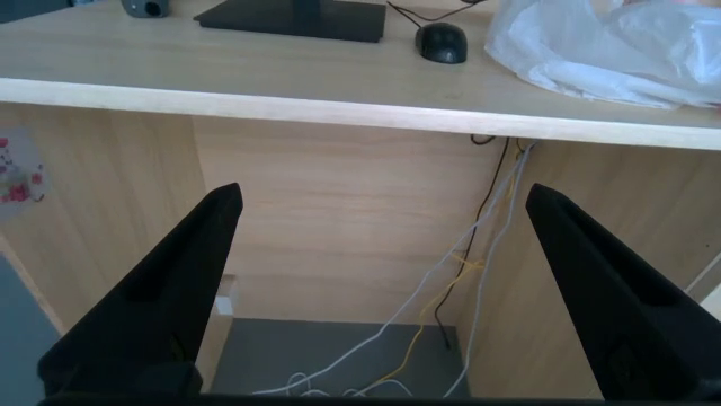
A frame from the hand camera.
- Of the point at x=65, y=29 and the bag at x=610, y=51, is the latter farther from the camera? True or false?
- false
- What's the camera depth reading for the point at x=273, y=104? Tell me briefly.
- About 0.303 m.
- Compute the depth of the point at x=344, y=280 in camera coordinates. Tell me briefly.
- 1.169 m.
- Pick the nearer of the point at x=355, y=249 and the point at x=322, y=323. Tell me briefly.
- The point at x=355, y=249.
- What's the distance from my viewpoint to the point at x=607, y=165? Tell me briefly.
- I'd estimate 0.614 m.
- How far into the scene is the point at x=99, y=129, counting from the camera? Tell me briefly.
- Depth: 0.534 m.
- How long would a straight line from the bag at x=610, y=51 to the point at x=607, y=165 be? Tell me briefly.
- I'd say 0.343 m.
